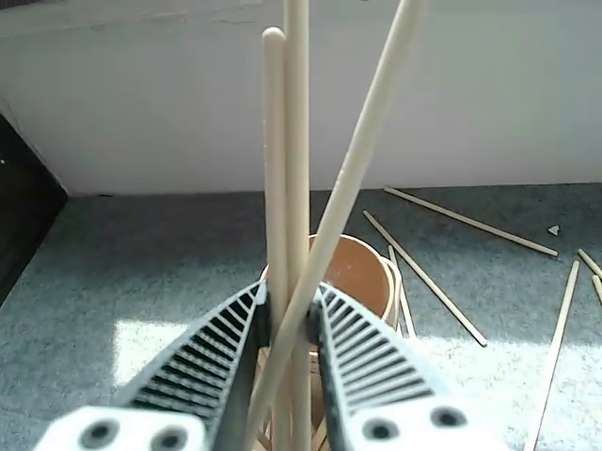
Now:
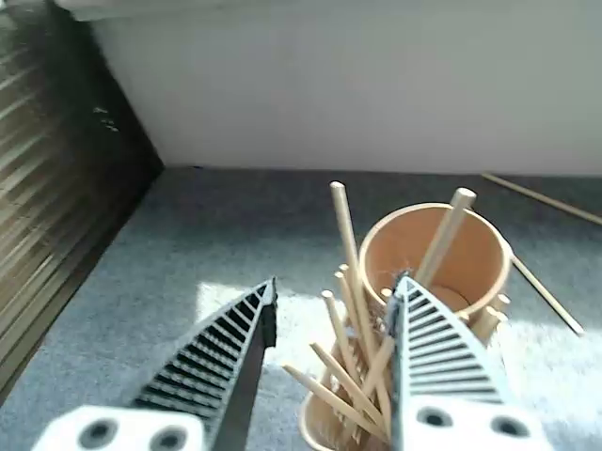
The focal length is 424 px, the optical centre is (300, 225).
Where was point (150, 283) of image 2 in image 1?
[60, 326]
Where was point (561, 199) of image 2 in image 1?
[458, 212]
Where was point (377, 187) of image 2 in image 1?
hidden
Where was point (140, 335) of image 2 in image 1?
[52, 384]
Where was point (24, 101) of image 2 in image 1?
out of view
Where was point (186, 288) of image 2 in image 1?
[101, 329]
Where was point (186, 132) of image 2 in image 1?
[91, 160]
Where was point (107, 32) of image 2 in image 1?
out of view
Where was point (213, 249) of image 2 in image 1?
[127, 283]
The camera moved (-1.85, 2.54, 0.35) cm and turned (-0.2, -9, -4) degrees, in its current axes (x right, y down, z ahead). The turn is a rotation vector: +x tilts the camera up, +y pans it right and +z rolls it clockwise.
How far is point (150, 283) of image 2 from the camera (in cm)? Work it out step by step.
Match in image 1: (60, 326)
Lens distortion: small
With the camera's turn undone = (60, 326) rotated by (0.2, 9, 4) degrees = (136, 304)
Shift in y = 304 - 283 = 21 px
Pixels from centre = 304 - 225 = 79 px
Depth = (focal length · move down - pixels from centre · move ahead) / shift = (424 · 2.54 - 79 · 0.35) / 21 = (1076.96 - 27.65) / 21 = 1049.31 / 21 = 50.0 cm
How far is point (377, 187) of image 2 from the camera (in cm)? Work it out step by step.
Match in image 1: hidden, so can't triangulate
Depth ≈ 52.1 cm
